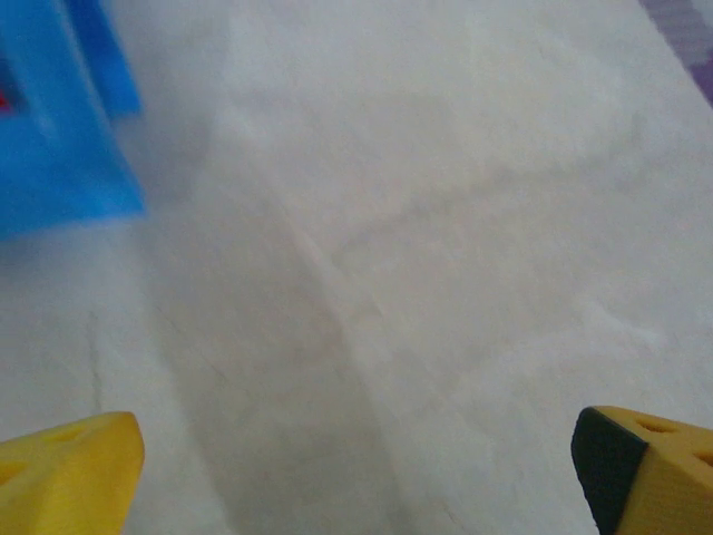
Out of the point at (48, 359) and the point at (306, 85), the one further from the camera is the point at (306, 85).
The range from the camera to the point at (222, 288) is 0.151 meters.
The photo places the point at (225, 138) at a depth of 0.175 meters.
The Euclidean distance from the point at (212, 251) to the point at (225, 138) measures 0.050 meters.
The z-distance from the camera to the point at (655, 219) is 0.189 meters.
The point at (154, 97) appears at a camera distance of 0.178 meters.
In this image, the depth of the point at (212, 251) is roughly 0.155 meters.
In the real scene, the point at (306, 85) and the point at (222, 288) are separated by 0.099 meters, point to point.
